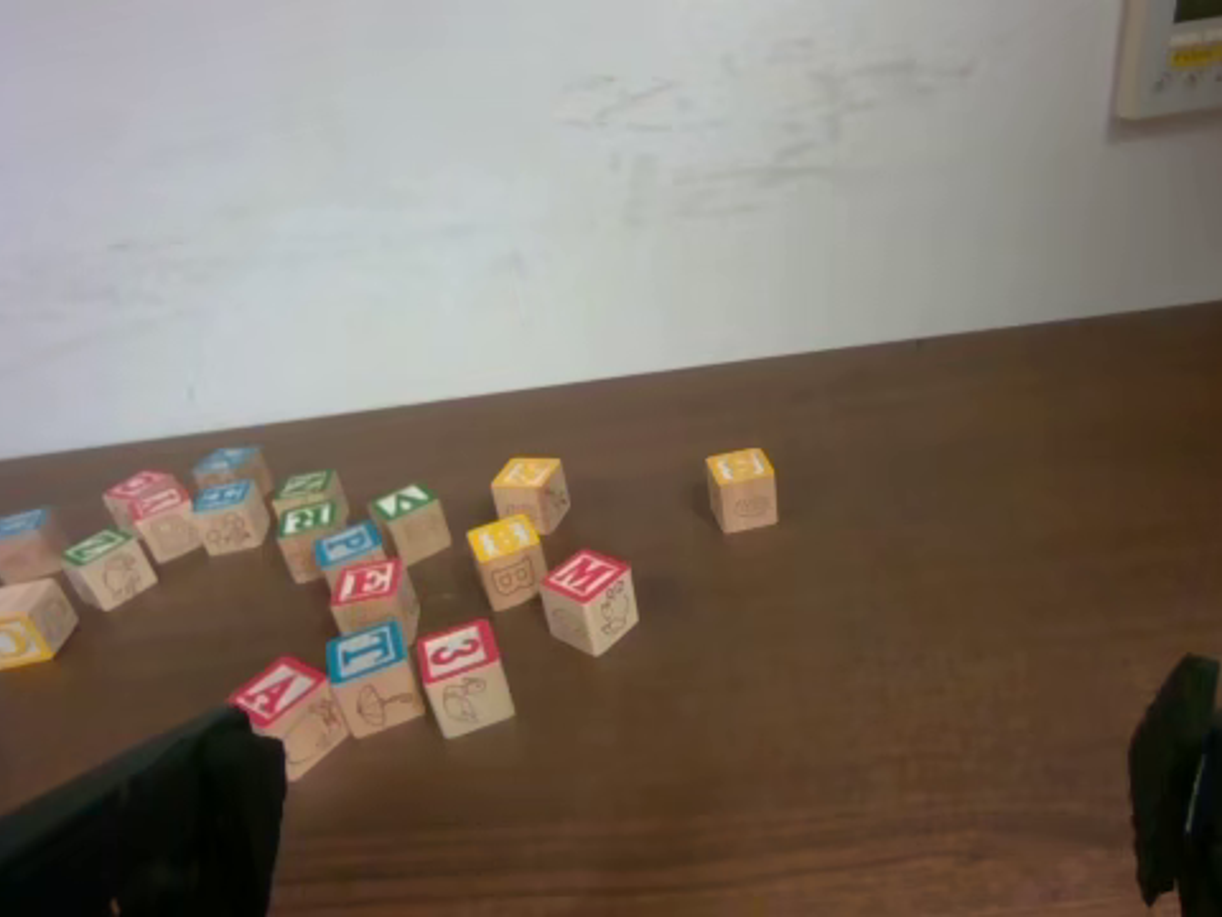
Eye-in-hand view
Which of the yellow block near [500, 538] or the cube near [375, 686] has the larger y coordinate if y increases upward in the image?
The yellow block
Where, right or left, would the cube near [375, 686] be in a left-right mirrored copy of the picture?
Right
